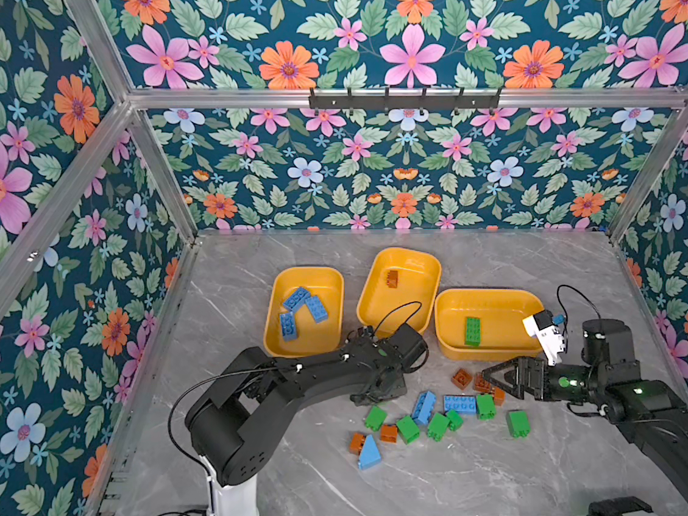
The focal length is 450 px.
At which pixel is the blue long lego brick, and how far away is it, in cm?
(301, 294), 106.4 cm
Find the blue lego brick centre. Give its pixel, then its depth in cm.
(424, 401), 89.0 cm
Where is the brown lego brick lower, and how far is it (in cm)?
(389, 432), 86.9 cm
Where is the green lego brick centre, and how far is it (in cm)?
(485, 404), 89.5 cm
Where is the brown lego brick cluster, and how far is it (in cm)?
(461, 378), 93.8 cm
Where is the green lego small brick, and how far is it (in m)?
(439, 424), 0.867 m
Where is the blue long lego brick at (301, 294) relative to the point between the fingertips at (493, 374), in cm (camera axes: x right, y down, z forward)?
-38.4, -12.7, 28.4
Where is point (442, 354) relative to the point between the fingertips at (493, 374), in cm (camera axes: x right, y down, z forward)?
-6.2, 0.0, 19.1
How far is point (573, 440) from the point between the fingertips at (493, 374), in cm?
25.3
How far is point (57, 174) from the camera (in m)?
0.78
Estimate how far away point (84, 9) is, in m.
0.80
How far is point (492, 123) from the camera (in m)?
1.01
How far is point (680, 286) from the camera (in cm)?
100.9
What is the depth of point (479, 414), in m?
0.89
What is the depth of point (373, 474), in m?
0.83
